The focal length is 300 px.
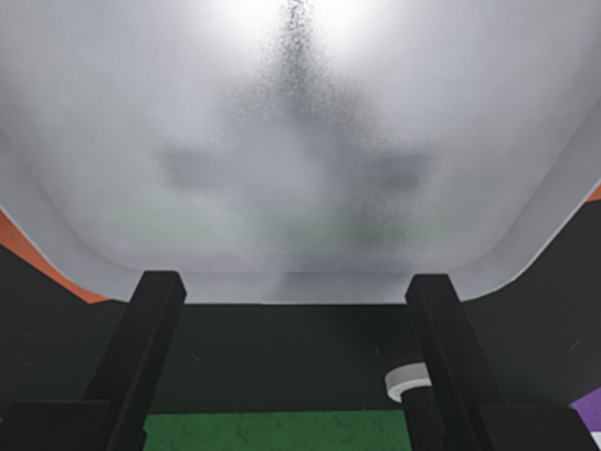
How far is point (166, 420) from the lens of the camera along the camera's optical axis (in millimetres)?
523

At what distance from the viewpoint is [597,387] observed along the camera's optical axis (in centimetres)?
43.8

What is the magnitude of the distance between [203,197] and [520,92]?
17.6 centimetres

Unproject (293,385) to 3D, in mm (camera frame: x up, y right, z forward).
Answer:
(-229, -11, 429)

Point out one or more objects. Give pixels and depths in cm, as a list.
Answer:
- tray [293,116]: 15.2 cm

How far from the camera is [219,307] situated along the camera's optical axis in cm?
28.4

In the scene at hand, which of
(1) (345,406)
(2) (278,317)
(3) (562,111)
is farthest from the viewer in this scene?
(1) (345,406)

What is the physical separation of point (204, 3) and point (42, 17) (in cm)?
6.7

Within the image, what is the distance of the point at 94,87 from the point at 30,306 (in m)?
0.255

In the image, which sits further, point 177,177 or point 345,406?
point 345,406

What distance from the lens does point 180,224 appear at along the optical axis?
203 millimetres

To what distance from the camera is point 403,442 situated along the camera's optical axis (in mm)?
481

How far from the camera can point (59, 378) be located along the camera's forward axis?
0.409 meters

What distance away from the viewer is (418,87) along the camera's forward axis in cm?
14.3

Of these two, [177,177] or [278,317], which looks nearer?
[177,177]

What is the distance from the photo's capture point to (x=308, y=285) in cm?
23.1

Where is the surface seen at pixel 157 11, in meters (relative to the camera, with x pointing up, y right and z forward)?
(0.086, -0.058, 0.121)

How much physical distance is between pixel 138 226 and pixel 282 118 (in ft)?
0.412
